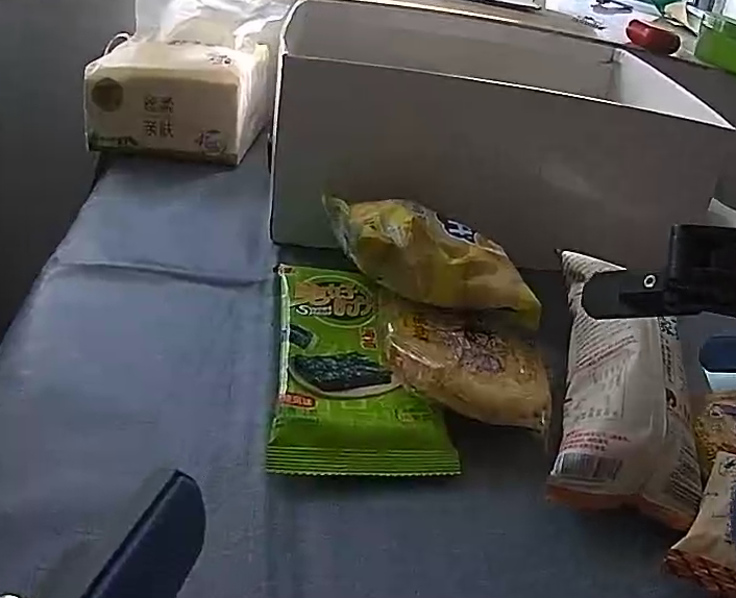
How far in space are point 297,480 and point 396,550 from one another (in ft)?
0.16

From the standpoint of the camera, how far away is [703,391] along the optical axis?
29.1cm

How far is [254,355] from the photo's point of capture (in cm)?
30.6

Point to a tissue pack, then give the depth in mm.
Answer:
[173,103], 447 mm

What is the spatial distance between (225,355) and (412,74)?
0.569 ft

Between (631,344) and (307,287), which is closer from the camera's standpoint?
(631,344)

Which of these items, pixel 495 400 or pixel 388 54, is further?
pixel 388 54

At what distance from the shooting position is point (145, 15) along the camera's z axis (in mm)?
463

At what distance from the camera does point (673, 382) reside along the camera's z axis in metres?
0.25

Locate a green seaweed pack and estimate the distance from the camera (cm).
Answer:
(350, 379), 27.3 cm

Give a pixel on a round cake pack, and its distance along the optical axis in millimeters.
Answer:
(470, 364), 273 millimeters

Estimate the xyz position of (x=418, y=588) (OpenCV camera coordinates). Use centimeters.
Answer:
(1.5, 10.3, 21.2)

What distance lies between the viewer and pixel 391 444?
0.836 ft

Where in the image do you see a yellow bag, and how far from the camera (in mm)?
(428,259), 290 mm

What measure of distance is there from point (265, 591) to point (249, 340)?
0.449 feet

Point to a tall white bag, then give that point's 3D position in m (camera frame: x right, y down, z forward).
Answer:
[621, 390], at (0.102, 0.038, 0.245)

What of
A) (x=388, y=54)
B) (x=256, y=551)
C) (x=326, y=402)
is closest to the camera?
(x=256, y=551)

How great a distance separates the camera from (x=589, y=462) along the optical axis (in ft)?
0.75

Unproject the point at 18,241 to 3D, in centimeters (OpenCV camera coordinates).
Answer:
(-38.2, -5.9, 62.0)

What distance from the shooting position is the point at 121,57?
44.7cm

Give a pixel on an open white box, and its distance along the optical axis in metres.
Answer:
[496, 150], 0.352 metres

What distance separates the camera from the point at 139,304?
32.9 cm

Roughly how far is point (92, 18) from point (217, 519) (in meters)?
0.47
